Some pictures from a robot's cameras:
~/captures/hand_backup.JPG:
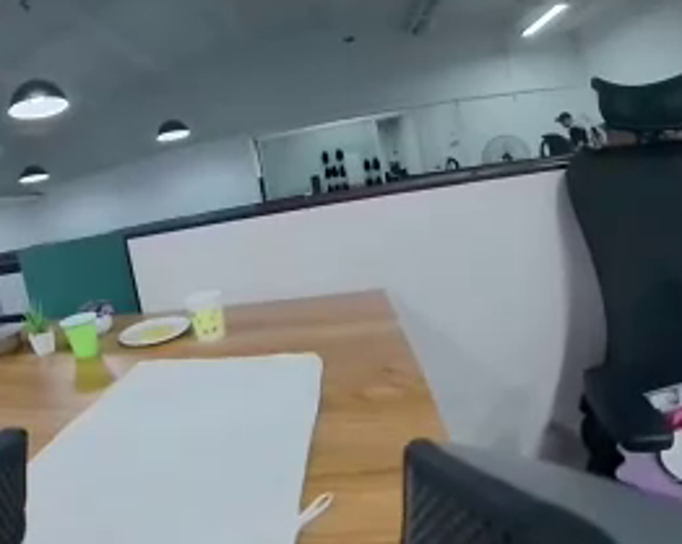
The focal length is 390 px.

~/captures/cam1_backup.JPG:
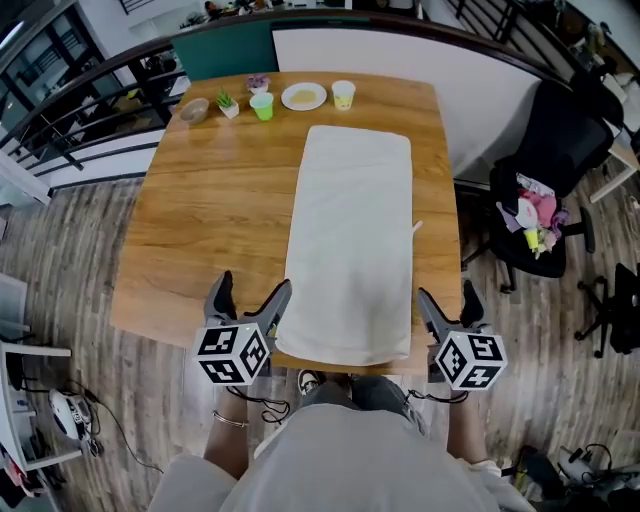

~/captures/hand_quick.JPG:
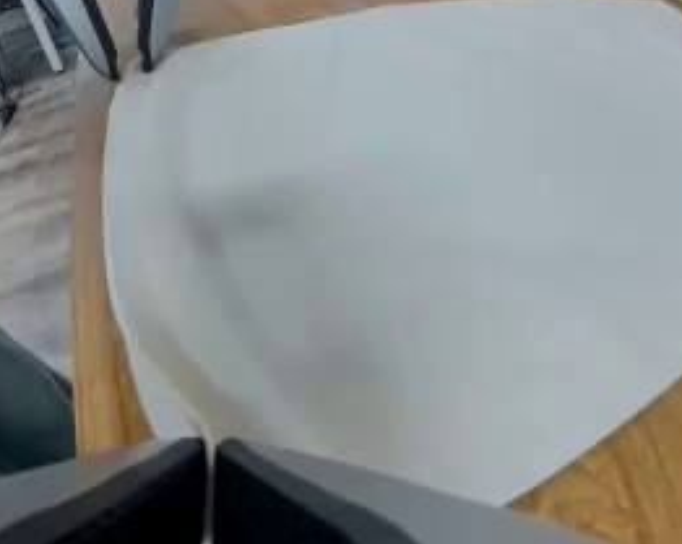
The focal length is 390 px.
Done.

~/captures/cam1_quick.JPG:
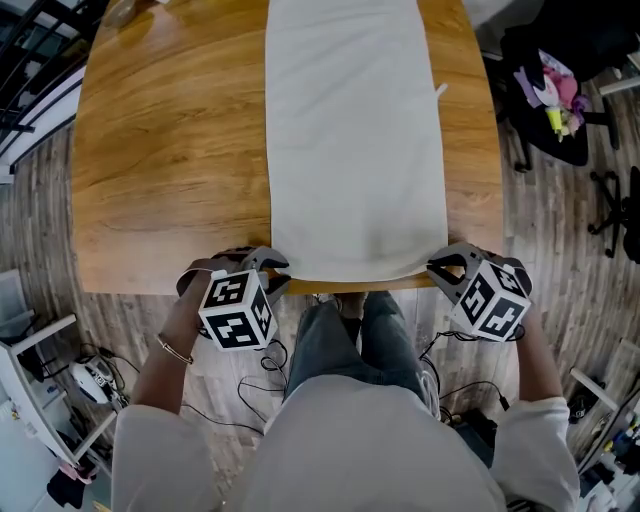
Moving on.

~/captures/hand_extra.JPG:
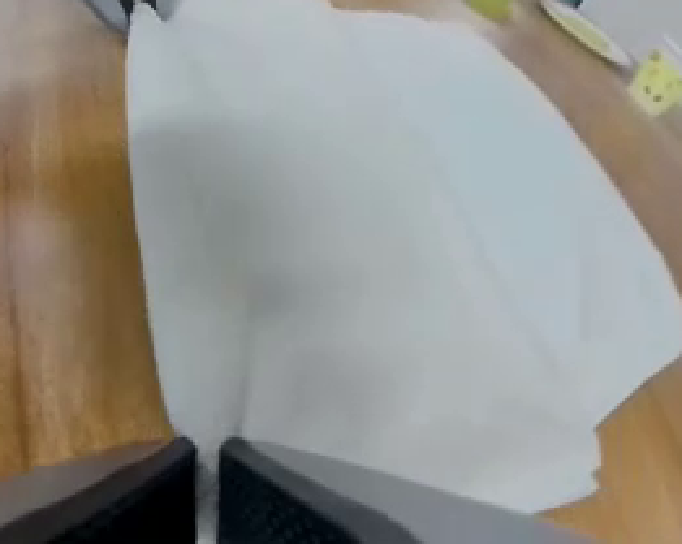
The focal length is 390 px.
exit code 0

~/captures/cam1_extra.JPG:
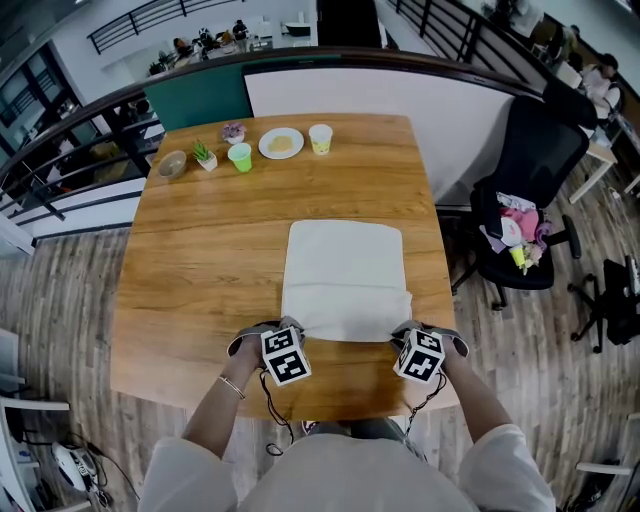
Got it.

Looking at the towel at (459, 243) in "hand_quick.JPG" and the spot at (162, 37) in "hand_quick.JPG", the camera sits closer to the towel at (459, 243) in "hand_quick.JPG".
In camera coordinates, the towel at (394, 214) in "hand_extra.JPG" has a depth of 6.9 inches.
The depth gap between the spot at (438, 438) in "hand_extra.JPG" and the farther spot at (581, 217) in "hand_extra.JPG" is 3.6 inches.
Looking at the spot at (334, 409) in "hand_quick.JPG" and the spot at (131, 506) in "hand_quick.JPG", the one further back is the spot at (334, 409) in "hand_quick.JPG".
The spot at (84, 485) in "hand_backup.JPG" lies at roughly 12.3 inches from the camera.
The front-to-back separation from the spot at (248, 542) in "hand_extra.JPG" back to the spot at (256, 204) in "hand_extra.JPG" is 2.5 inches.
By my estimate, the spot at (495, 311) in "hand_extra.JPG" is 7.0 inches from the camera.
